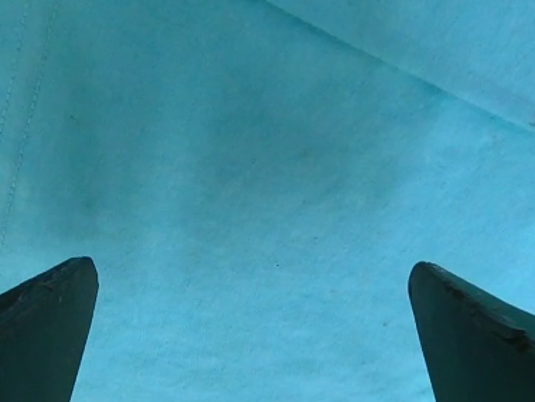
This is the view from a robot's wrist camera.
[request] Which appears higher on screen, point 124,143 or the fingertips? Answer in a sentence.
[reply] In the photo, point 124,143 appears higher than the fingertips.
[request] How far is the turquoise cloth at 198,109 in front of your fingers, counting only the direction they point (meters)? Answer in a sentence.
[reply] Looking down the gripper's axis, the fingertips are behind the turquoise cloth at 198,109 by 0.035 meters.
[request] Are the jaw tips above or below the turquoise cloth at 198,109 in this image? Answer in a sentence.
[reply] In the image, the jaw tips are below the turquoise cloth at 198,109.
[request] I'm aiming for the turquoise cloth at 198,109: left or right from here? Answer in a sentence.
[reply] Horizontally, the turquoise cloth at 198,109 is offset from the gripper to the left.
